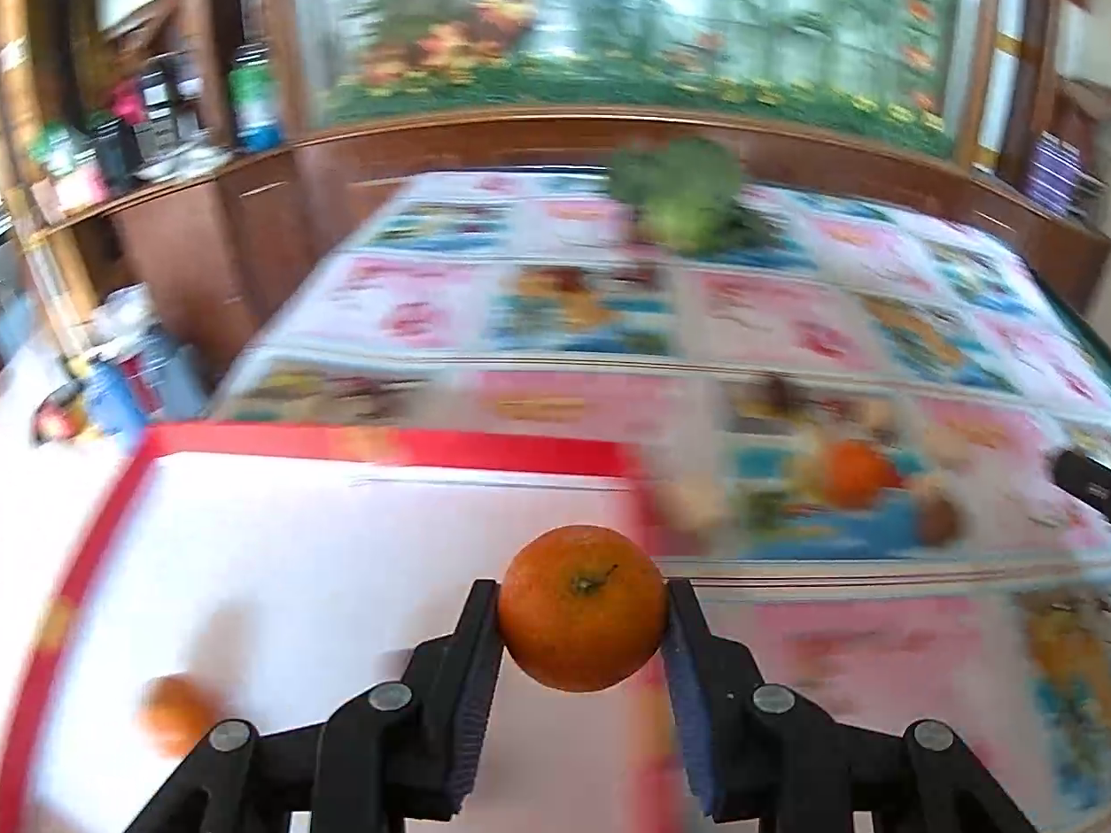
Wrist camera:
Answer farther or closer: relative to the camera, which way must the red-rimmed white tray at pixel (281, 565) move to reach the small orange at pixel (581, 593)?
Answer: Closer
Which side is the red-rimmed white tray at pixel (281, 565) on compared to the small orange at pixel (581, 593) in the image, right or left?
Answer: Left
Is the small orange at pixel (581, 593) more than 7 cm in width?
Answer: No
